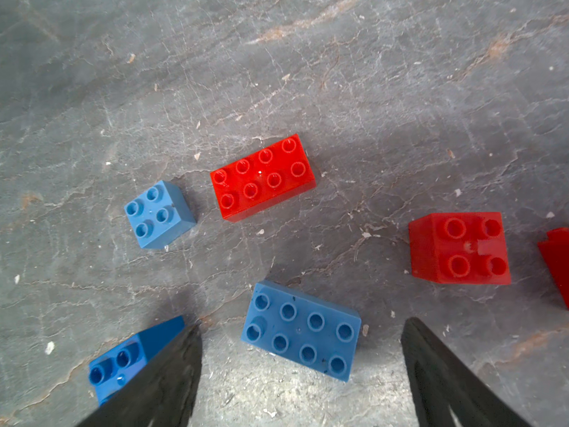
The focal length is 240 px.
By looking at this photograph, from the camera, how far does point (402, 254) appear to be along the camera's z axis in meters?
0.149

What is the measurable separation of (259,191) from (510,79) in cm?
18.6

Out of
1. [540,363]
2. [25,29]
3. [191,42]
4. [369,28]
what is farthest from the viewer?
[25,29]

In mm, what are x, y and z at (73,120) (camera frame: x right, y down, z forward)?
(-181, -75, 217)

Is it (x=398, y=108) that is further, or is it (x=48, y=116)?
(x=48, y=116)

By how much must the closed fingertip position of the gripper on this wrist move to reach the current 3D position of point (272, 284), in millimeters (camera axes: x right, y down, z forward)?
(-14, -7, 54)

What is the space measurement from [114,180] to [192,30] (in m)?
0.135

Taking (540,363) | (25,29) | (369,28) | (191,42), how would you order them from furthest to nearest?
1. (25,29)
2. (191,42)
3. (369,28)
4. (540,363)

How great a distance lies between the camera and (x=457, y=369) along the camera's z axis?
0.067 m

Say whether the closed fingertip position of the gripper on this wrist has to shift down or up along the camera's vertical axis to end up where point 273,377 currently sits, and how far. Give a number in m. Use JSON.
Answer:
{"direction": "down", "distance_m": 0.048}

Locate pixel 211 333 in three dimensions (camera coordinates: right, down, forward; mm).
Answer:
(-48, 75, 166)

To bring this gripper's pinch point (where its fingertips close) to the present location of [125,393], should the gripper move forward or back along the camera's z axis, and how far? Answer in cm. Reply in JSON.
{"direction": "back", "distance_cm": 2.6}

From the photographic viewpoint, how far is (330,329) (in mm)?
134

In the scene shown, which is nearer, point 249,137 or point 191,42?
point 249,137

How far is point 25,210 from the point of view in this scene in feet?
0.692

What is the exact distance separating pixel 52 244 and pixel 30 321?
0.053 meters

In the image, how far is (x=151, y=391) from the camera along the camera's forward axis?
0.071 meters

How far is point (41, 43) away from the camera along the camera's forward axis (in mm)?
239

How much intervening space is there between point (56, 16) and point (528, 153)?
1.364 feet

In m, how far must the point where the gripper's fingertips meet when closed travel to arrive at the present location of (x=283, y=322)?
0.044

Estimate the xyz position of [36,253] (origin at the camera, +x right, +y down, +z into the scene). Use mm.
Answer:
(-194, 29, 202)

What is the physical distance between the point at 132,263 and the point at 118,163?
0.251 ft

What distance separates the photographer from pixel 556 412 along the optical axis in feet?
0.401

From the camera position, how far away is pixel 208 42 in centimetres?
20.3

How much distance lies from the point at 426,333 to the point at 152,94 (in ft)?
0.793

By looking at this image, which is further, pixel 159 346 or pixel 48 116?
pixel 48 116

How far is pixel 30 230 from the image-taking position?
20.7 centimetres
